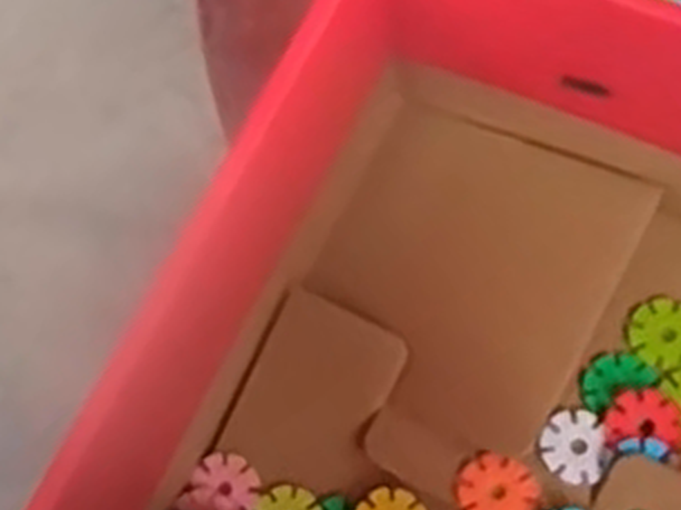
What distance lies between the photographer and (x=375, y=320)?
57.9cm

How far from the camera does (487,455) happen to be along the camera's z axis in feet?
1.815

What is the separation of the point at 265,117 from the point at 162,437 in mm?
125

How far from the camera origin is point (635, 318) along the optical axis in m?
0.576

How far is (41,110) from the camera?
1.304m

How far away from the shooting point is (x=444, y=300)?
0.576 metres

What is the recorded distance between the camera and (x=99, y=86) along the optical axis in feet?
4.331

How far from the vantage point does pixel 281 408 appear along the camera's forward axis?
1.887 ft

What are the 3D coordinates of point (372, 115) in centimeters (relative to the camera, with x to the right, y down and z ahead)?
(1.5, -6.6, 60.7)

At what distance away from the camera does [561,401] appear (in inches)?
22.05

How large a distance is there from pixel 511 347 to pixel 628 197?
81 mm

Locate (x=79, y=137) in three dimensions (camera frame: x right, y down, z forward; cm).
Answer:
(-26.4, -11.9, 128.2)

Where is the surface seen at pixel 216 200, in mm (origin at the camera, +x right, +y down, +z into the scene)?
(-42, -18, 429)

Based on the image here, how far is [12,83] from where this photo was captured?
1.324 m

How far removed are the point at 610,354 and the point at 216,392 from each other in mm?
171
